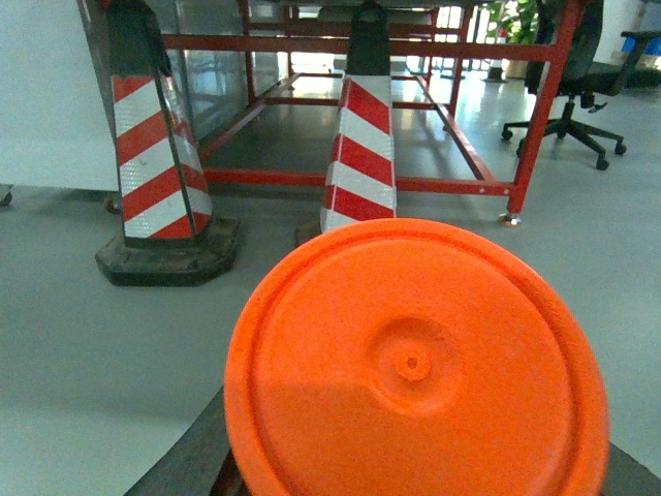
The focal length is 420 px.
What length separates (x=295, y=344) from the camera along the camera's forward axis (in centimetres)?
6.5

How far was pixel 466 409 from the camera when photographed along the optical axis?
0.210 ft

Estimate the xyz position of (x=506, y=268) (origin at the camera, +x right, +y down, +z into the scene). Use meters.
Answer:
(0.027, 0.002, 0.065)

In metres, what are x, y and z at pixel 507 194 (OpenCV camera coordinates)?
(0.578, -0.212, 1.410)

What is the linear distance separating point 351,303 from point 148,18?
112.1 centimetres

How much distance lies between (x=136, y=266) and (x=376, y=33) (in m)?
0.822

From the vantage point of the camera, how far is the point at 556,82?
3.952 feet

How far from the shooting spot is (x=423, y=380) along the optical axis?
0.065 m

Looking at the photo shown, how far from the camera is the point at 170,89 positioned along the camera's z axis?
3.348ft

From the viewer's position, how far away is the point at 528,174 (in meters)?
1.365

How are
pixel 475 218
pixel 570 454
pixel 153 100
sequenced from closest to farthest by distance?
1. pixel 570 454
2. pixel 153 100
3. pixel 475 218

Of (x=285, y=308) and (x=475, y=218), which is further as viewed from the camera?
(x=475, y=218)

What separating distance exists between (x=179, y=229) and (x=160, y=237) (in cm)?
5.4

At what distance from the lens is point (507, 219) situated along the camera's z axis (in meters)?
1.470

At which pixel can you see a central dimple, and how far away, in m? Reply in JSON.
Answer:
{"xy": [413, 363], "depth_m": 0.065}

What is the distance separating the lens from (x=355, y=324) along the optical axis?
0.211 ft

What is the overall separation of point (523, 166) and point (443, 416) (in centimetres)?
145.1

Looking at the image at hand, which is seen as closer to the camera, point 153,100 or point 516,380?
point 516,380
